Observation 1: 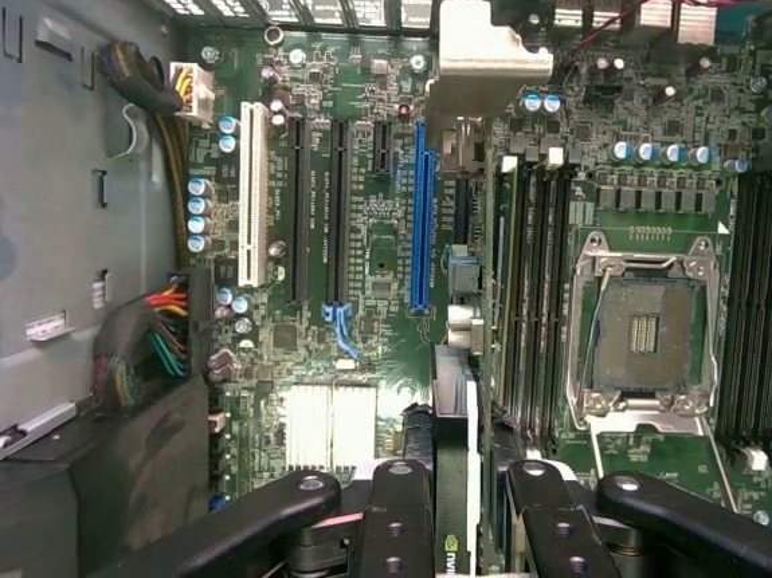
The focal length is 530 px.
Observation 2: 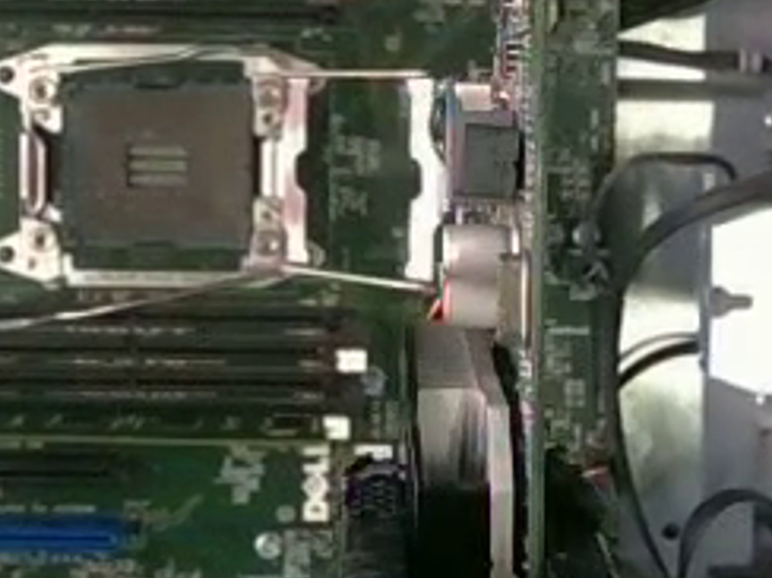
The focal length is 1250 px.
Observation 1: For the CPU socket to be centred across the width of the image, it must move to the left.
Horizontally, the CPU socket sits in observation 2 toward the left.
